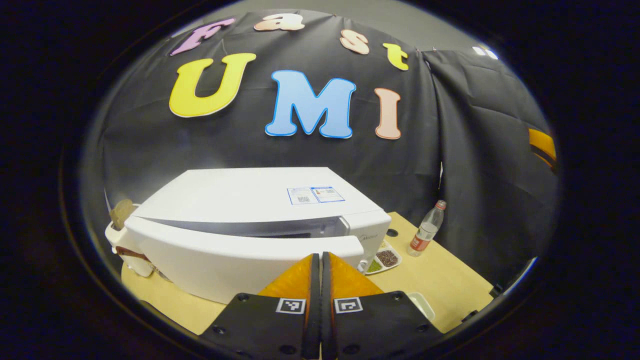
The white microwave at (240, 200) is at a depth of 9.0 inches.
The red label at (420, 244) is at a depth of 16.2 inches.
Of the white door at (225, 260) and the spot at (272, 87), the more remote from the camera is the spot at (272, 87).
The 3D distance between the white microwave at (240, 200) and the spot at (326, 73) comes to 24.2 inches.
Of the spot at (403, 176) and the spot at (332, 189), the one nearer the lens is the spot at (332, 189).
